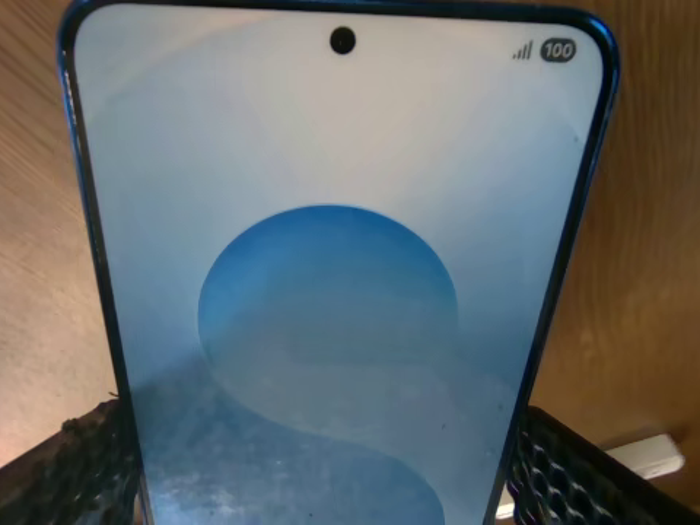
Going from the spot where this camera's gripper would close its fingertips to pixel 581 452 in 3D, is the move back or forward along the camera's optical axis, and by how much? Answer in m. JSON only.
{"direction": "back", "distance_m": 0.021}

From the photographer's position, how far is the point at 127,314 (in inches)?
3.08

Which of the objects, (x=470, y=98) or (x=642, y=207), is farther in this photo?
(x=642, y=207)

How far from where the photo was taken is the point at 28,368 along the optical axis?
0.272 metres

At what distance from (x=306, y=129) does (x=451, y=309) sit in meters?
0.038

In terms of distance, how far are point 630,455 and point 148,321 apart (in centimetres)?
57.6

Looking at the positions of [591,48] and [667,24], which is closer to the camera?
[591,48]

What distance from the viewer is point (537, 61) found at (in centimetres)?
6.4

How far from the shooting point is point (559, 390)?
1.291 ft

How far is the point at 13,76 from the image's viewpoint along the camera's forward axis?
15.8 cm

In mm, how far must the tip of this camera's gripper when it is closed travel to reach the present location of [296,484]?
13

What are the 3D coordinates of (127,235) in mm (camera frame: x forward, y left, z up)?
(73, 35, 4)

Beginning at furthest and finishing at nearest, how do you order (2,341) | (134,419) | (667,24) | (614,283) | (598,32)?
(614,283) > (2,341) > (667,24) > (134,419) > (598,32)

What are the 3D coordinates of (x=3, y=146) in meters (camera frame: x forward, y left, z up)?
(0.174, 0.132, 0.044)

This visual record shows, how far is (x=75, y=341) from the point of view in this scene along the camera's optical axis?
0.858 feet

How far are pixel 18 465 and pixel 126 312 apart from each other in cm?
2.6

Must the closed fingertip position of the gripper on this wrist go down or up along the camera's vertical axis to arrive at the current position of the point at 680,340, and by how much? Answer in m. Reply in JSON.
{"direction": "down", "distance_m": 0.025}

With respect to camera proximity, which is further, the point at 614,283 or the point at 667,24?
the point at 614,283

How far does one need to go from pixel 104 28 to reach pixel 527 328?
7.9 cm

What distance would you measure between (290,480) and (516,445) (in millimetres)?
45

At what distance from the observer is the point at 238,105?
6.6cm

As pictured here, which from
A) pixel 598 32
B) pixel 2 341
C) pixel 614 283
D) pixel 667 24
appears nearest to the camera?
pixel 598 32

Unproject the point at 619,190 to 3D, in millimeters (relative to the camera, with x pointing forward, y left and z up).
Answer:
(242, -135, 36)

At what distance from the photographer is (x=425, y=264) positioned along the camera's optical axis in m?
0.077

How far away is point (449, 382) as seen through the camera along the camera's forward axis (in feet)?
0.284

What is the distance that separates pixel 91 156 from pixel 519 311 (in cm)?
7.2

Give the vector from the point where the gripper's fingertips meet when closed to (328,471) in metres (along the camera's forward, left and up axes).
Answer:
(-0.002, 0.000, -0.008)
